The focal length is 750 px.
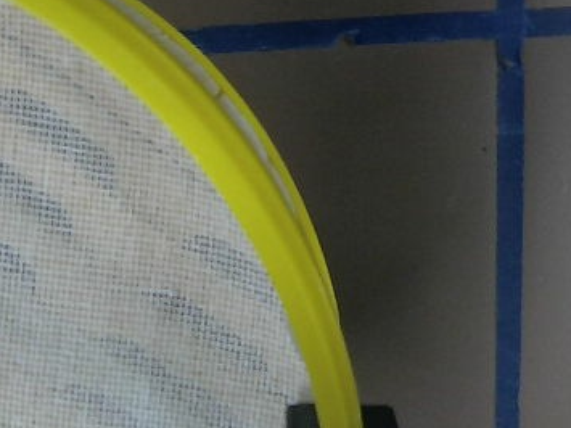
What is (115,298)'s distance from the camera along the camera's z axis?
0.567 ft

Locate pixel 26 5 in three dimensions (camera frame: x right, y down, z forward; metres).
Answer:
(-0.043, -0.035, 0.123)

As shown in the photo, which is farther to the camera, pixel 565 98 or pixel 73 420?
pixel 565 98

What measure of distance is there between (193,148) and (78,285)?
64mm

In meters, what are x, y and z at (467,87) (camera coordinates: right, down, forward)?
(0.066, -0.046, 0.271)

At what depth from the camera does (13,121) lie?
0.531 feet

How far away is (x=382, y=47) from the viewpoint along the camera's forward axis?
10.56 inches

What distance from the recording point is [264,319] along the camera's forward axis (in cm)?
16.0

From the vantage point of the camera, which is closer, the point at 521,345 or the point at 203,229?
the point at 203,229

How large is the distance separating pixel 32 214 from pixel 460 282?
0.18m

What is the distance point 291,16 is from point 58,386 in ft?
0.50

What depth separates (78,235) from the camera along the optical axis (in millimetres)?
170

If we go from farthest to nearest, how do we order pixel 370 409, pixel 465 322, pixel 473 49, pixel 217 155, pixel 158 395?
pixel 465 322
pixel 473 49
pixel 158 395
pixel 370 409
pixel 217 155

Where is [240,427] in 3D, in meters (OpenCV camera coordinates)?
(-0.010, 0.048, 0.169)

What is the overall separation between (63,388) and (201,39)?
0.453ft

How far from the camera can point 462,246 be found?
0.942 feet

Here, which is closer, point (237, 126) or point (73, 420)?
point (237, 126)

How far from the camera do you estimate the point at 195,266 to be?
0.16 metres

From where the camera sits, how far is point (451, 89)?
0.891 feet

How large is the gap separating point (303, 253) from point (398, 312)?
17.0 cm

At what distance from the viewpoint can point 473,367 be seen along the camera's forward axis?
300mm

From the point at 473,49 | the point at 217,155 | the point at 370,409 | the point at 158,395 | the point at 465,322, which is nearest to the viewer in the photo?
the point at 217,155

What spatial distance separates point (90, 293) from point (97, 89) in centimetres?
5.0
